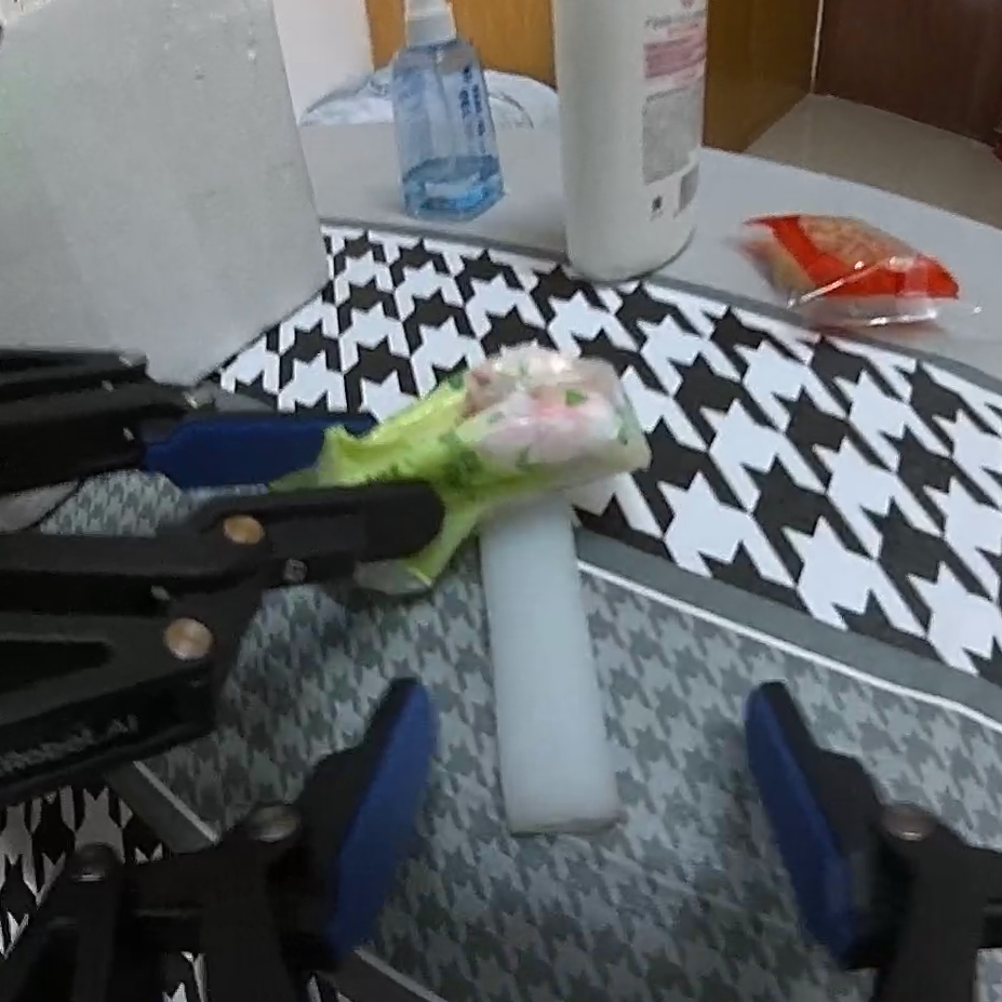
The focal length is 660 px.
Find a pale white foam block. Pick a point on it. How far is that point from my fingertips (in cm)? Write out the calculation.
Where the fingertips would meet: at (592, 704), depth: about 12.9 cm
Pale white foam block: at (559, 774), depth: about 12.1 cm
Forward = object depth - fingertip depth = 12.1 - 12.9 = -0.8 cm
Right of the fingertips: about -0.6 cm
Down from the fingertips: about 1.2 cm
Total distance = sqrt(forward^2 + right^2 + down^2) = sqrt((-0.8)^2 + (-0.6)^2 + 1.2^2) = 1.6 cm
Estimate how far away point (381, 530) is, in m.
0.130
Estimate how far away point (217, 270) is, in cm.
20.2
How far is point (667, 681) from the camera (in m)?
0.143
